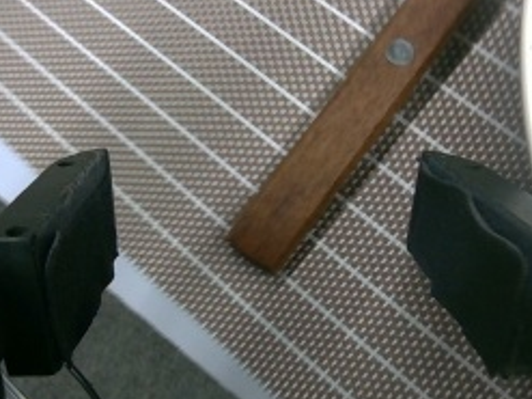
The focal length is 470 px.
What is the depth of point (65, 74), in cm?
14.1
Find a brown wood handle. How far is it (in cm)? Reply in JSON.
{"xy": [278, 216], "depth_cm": 11.7}
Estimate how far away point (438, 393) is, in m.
0.114
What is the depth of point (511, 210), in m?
0.077
